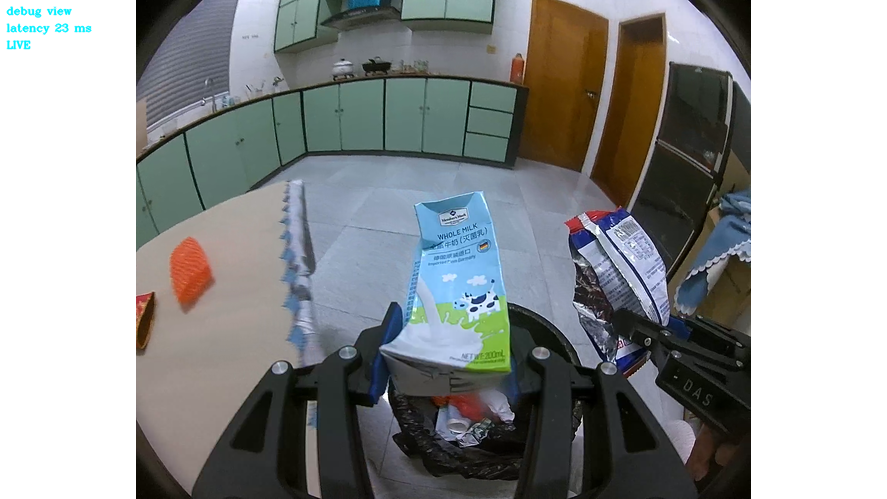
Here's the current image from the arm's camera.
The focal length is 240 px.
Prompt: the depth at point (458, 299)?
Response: It's 10.7 cm away.

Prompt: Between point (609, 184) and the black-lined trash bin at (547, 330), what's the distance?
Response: Straight line: 247.7 cm.

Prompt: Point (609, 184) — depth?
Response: The depth is 208.0 cm.

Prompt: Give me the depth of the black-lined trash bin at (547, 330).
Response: It's roughly 42.1 cm from the lens.

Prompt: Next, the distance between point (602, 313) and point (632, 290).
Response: That's roughly 2.7 cm.

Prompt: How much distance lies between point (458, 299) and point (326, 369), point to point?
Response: The distance is about 6.5 cm.

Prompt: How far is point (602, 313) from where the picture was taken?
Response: Depth: 13.1 cm.

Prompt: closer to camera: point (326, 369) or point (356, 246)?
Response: point (326, 369)

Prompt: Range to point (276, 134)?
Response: Close to 153.8 cm.

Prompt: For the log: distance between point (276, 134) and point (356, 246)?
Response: ~161.0 cm

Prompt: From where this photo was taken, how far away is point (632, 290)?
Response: I'd say 11.3 cm.

